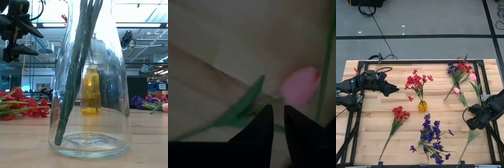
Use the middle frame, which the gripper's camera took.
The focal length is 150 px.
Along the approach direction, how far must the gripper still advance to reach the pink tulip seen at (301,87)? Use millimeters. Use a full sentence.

The forward offset of the pink tulip seen at (301,87) from the gripper's fingertips along the tool axis is 62 mm.

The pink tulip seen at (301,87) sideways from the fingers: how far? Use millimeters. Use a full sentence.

To be in line with the pink tulip seen at (301,87), the fingertips should slide 30 mm to the right.

